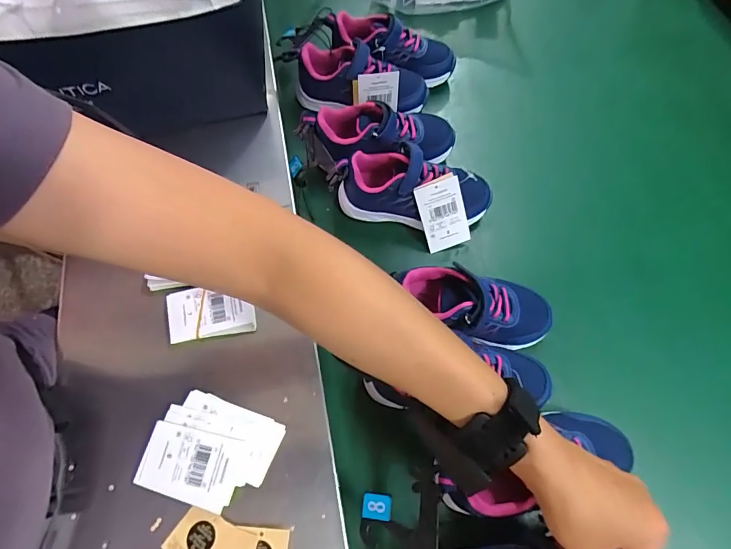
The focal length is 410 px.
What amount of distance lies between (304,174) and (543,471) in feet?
1.267

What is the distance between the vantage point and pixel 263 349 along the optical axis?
2.021 feet

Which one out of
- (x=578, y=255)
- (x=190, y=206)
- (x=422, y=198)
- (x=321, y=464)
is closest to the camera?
(x=190, y=206)

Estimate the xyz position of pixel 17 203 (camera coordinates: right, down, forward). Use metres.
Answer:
(-0.136, -0.028, 0.162)

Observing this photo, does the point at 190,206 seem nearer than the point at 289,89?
Yes

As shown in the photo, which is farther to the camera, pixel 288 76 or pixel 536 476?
pixel 288 76

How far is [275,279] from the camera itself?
228 mm

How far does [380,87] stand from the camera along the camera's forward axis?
488 mm

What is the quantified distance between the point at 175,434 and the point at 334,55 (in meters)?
0.464

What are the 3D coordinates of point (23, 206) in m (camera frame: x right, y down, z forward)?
(-0.135, -0.027, 0.164)

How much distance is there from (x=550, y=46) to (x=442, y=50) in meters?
0.228

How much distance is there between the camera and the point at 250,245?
0.717 feet

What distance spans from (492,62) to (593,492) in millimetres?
568

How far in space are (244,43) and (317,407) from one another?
58.0 cm

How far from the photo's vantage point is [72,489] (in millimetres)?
351

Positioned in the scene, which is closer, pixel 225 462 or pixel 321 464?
pixel 225 462

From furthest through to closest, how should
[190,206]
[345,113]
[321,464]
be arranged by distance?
[321,464]
[345,113]
[190,206]

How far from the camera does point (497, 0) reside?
2.015 ft

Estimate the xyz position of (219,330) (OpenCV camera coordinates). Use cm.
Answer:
(-13.9, 5.3, 39.2)

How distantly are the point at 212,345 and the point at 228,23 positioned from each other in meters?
0.427

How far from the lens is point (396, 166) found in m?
0.454

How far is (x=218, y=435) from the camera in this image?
347 mm

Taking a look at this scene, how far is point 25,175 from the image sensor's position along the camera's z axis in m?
0.158
